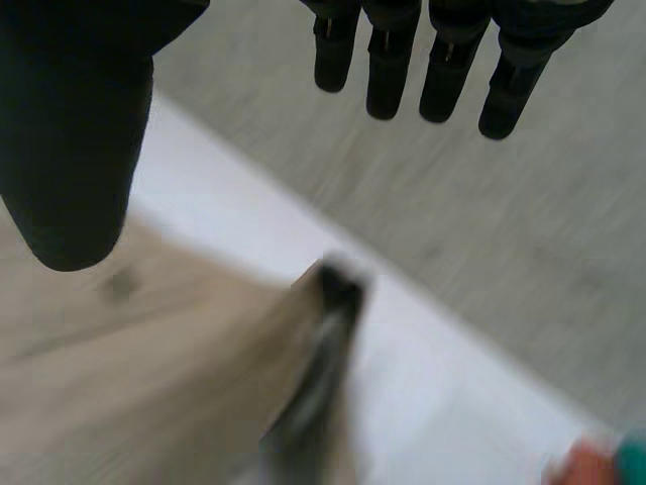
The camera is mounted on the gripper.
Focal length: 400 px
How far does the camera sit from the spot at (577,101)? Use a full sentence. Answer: The spot at (577,101) is at a depth of 18.8 inches.
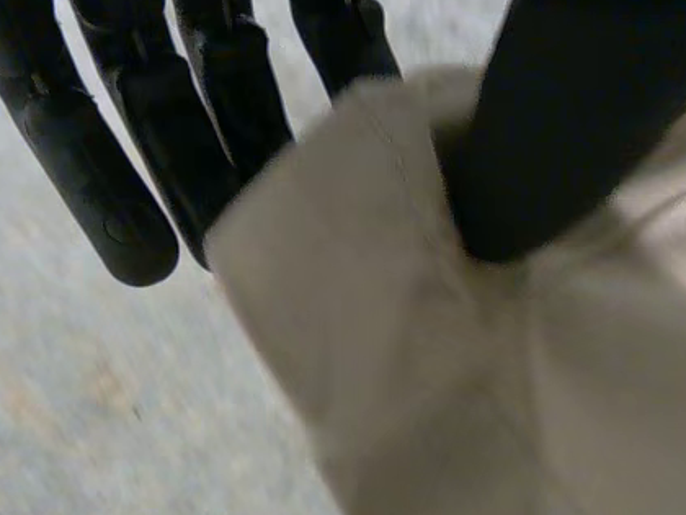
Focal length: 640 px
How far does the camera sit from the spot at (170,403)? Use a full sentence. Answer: The spot at (170,403) is at a depth of 18.7 inches.
